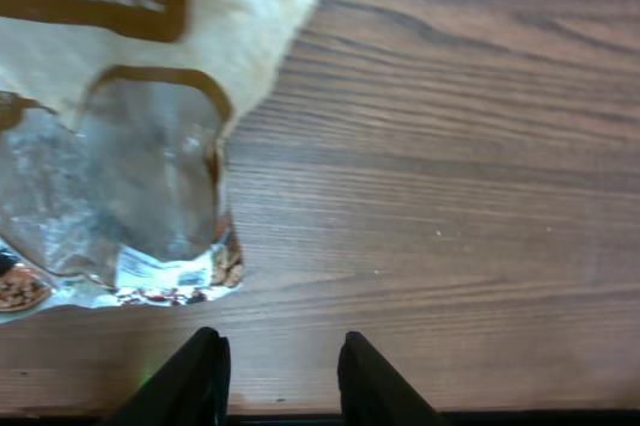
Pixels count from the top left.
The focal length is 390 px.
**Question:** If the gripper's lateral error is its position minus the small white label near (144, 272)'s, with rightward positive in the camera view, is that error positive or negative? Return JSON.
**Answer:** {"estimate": "positive"}

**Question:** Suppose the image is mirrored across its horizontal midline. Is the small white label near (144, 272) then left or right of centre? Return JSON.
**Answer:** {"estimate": "left"}

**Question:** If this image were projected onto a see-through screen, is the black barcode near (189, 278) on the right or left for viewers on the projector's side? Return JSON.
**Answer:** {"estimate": "left"}

